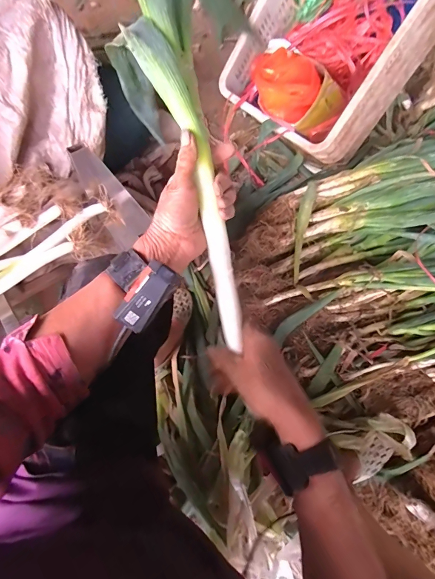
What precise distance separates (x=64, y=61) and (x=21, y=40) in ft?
0.296

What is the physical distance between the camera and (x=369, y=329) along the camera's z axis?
0.822m

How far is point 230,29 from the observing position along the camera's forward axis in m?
1.276

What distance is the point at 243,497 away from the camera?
2.006 ft

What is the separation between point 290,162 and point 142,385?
0.864 metres

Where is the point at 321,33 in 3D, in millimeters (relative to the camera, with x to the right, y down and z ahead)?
(260, -643, 827)

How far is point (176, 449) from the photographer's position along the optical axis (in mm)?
686

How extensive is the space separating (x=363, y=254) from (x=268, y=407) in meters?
0.702

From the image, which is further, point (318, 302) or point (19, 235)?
point (318, 302)

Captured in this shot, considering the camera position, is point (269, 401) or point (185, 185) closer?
point (269, 401)

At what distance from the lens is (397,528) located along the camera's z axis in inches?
26.27

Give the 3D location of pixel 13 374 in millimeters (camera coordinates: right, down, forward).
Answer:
(-179, 75, 289)

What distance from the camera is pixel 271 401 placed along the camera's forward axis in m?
0.313

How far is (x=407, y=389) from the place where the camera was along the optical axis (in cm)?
75.2

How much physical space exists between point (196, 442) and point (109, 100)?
82.3 cm

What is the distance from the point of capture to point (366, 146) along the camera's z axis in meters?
1.076

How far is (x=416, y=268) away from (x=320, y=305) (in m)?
0.255

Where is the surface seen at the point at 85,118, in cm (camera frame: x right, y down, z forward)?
(-32.3, -42.0, 80.8)

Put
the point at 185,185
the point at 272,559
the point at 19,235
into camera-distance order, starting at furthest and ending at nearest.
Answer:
the point at 19,235, the point at 272,559, the point at 185,185

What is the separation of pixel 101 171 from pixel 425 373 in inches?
35.07

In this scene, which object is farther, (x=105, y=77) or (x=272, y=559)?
(x=105, y=77)

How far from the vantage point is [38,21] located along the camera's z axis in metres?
0.704

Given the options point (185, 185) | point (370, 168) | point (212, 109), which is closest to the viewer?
point (185, 185)
